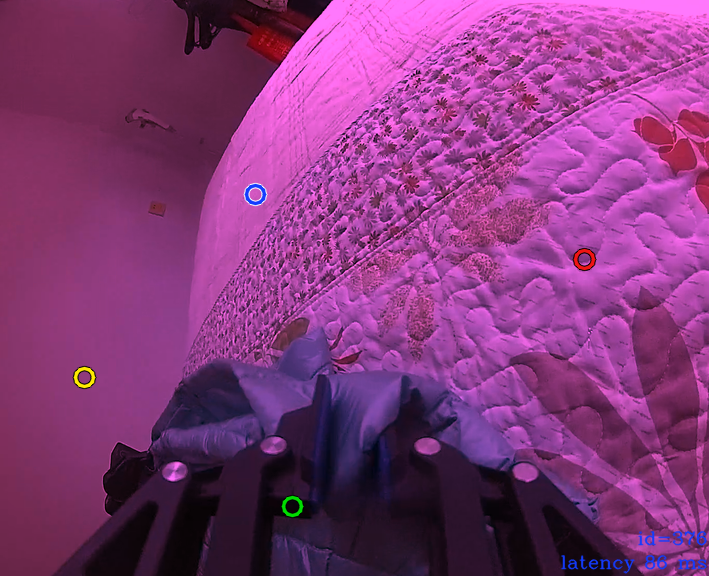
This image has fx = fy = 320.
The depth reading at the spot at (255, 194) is nineteen inches.
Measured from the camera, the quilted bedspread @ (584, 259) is four inches away.
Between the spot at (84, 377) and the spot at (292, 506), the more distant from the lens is the spot at (84, 377).
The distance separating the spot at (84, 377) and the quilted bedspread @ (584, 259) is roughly fifty-eight inches.
